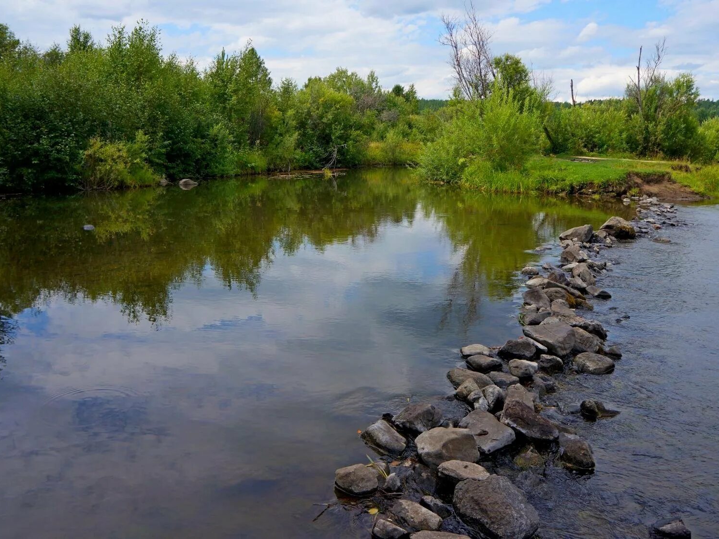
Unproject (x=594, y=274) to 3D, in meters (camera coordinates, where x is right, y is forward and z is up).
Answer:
(5.79, 13.37, -0.11)

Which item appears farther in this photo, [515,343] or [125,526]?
[515,343]

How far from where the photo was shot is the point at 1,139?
2476 cm

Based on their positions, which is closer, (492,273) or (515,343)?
(515,343)

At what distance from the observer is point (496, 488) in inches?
192

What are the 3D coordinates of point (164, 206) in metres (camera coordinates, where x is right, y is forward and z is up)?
(-8.45, 24.03, 2.72)

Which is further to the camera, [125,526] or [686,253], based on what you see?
[686,253]

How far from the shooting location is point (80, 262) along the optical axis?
13747 millimetres

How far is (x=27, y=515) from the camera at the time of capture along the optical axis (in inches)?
192

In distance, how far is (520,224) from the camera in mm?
20852

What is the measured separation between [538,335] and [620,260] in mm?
7883

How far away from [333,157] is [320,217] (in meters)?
29.0

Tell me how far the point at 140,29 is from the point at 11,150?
14949mm

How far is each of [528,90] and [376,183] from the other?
1337 cm

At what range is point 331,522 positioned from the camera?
4785 mm

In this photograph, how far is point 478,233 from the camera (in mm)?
18934

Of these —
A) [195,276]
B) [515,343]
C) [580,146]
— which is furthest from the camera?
[580,146]

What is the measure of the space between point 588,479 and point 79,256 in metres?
13.2

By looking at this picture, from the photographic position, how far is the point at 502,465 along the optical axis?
5710mm

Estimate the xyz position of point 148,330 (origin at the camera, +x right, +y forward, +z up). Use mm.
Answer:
(-3533, 9295, -1025)

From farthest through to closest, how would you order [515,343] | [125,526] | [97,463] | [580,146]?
[580,146], [515,343], [97,463], [125,526]

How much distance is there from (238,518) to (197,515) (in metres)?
0.37

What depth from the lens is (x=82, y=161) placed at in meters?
27.3
